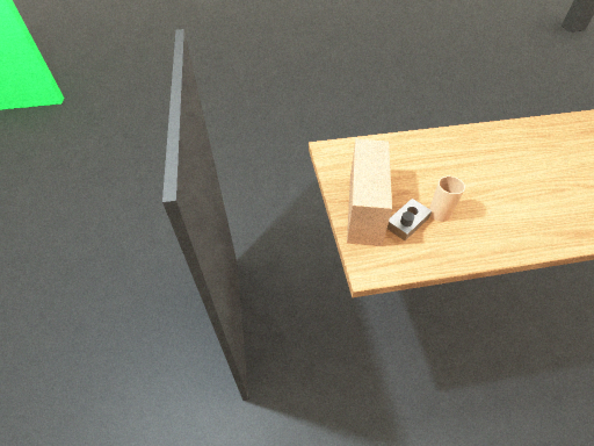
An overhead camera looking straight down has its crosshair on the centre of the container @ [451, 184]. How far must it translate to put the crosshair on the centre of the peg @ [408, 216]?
Approx. 121 mm.

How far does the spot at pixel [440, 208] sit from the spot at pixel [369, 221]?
Approx. 221 mm.

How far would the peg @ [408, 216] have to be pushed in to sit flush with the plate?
Approx. 23 mm.

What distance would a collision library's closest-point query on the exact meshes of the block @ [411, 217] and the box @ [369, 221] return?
Approx. 9 mm.

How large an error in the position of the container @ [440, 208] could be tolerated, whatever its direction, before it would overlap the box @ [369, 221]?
Approx. 127 mm.

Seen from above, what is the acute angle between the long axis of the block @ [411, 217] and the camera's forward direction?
Approx. 46 degrees.

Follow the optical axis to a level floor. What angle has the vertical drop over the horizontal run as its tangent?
Approx. 50 degrees.

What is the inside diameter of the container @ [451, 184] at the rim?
Approx. 61 mm.

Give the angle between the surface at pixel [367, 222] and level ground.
Approx. 90 degrees.

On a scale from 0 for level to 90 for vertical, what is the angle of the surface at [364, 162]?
Approx. 0 degrees.

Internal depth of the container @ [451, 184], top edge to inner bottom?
Approx. 104 mm.

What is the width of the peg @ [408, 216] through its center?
Approx. 32 mm.

